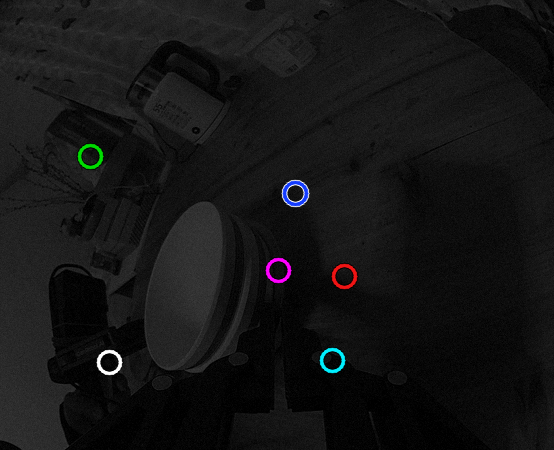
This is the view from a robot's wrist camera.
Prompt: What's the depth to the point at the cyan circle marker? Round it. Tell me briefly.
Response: Somewhere near 7 centimeters.

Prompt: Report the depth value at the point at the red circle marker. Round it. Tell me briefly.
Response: About 15 centimeters from the camera.

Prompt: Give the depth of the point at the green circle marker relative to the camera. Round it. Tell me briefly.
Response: Approximately 67 centimeters.

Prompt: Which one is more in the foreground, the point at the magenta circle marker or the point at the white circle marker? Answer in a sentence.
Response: It looks like the point at the magenta circle marker is nearer.

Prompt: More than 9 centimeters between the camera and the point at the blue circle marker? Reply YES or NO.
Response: YES

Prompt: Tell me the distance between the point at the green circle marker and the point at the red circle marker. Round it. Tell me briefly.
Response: Somewhere around 93 centimeters.

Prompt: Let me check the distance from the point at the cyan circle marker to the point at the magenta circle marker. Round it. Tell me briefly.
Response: Estimated: 7 centimeters.

